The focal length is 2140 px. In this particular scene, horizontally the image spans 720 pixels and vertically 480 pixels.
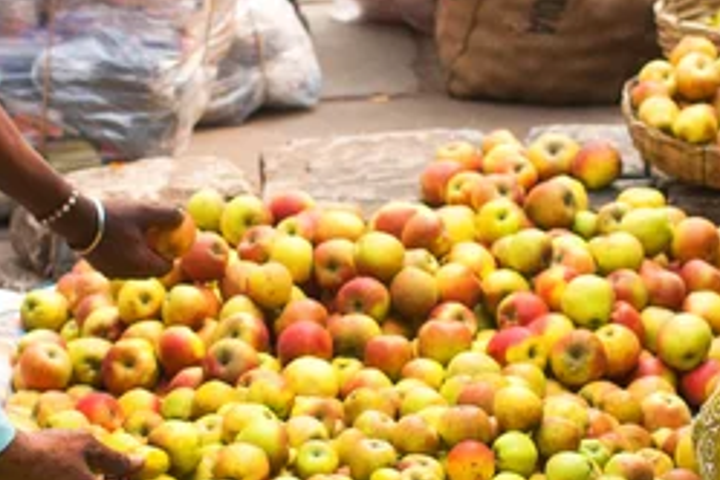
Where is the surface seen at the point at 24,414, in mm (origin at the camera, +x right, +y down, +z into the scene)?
(-624, 326, 3997)

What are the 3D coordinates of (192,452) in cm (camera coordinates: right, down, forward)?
(-29, 37, 373)

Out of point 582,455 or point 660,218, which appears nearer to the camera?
point 582,455

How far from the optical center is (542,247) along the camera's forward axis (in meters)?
4.33

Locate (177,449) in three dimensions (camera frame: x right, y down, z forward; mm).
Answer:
(-316, 364, 3717)

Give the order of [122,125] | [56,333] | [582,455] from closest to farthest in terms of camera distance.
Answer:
[582,455]
[56,333]
[122,125]

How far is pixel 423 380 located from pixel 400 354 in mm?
120

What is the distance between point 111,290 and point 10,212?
3.46ft

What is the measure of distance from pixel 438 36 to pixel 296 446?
261 centimetres

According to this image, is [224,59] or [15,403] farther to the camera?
[224,59]

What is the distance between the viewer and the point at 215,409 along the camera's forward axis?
3938 mm

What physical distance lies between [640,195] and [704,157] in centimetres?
18

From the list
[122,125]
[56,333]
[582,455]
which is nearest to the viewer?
[582,455]

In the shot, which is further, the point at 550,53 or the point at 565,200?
the point at 550,53

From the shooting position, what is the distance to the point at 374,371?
157 inches

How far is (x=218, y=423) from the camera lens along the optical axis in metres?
3.82

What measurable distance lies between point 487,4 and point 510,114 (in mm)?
321

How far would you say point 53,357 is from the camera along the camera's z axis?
4.18m

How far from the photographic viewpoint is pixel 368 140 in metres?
5.28

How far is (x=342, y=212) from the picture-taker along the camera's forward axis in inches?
177

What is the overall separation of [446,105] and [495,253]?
1.80m

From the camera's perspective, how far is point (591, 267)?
14.1ft

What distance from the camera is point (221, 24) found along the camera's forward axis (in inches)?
224
